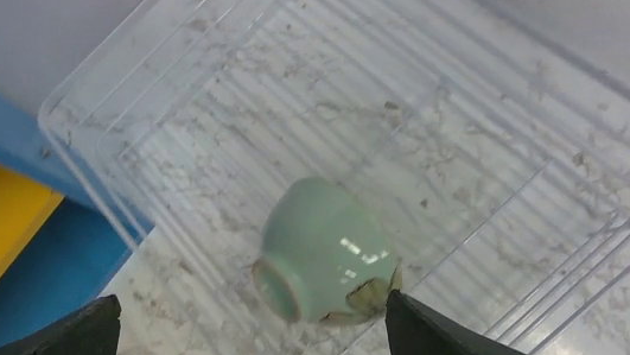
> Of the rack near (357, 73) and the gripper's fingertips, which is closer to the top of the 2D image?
The rack near (357, 73).
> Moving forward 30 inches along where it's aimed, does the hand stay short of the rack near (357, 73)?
No.
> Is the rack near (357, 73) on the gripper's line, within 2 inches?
No.
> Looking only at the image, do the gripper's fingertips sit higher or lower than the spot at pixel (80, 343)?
Higher.
